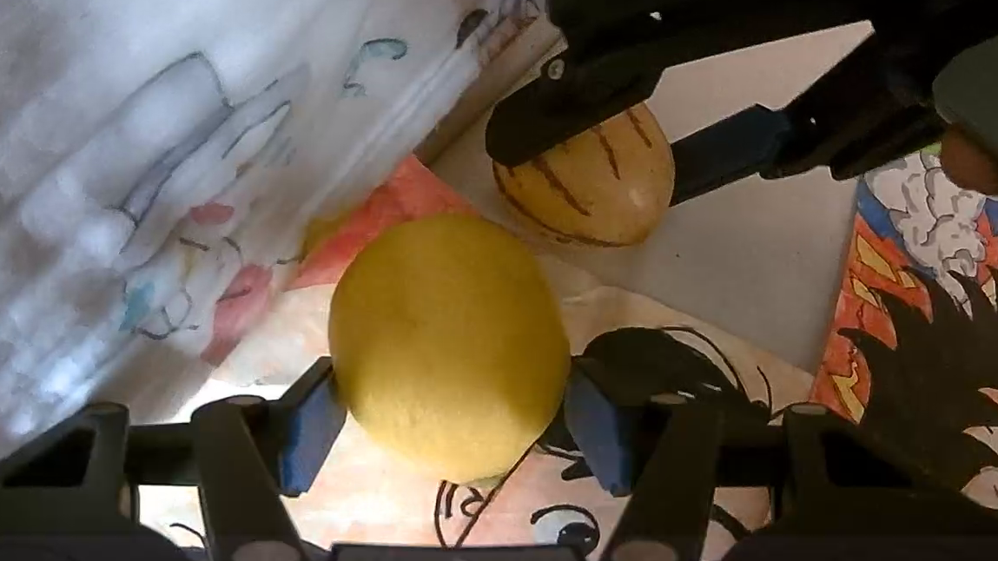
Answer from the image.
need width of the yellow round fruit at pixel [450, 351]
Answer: Around 0.052 meters.
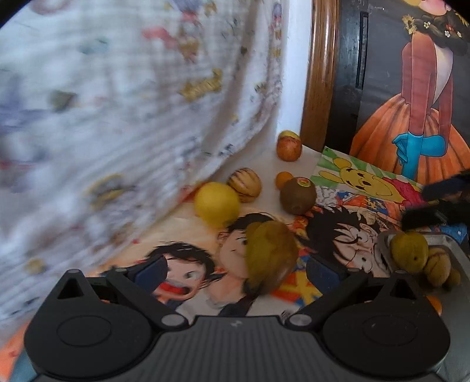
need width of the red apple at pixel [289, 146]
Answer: Around 0.061 meters.
